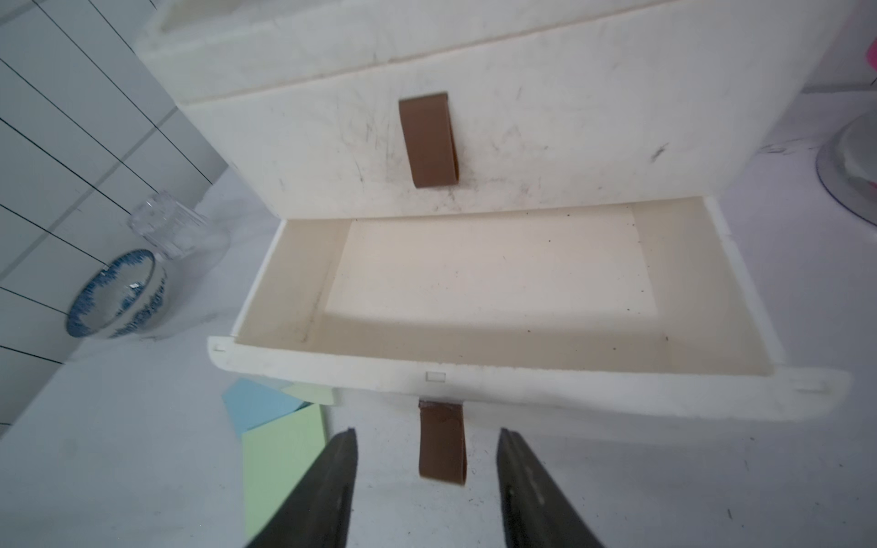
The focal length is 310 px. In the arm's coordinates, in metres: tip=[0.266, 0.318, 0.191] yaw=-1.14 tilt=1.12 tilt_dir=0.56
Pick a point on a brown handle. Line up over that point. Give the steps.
Brown handle: pixel (442, 440)
Where the gripper would land: (459, 470)
Error right in the picture ≈ -0.006 m
Error up in the picture ≈ 0.011 m
Picture right, in the arm's axes = (cos(yaw), sin(yaw)) = (cos(-1.14), sin(-1.14)) = (0.418, -0.909)
Picture up, in the arm's axes = (-sin(yaw), cos(yaw)) = (0.909, 0.418)
Move = error right × picture right + error up × picture up = -0.006 × (0.418, -0.909) + 0.011 × (0.909, 0.418) = (0.007, 0.010) m
Goal = tip + move = (0.266, 0.318) + (0.007, 0.010) = (0.273, 0.328) m
Distance to move = √(0.007² + 0.010²) = 0.012 m
Already lined up (within 0.02 m)? 0.012 < 0.02, so yes
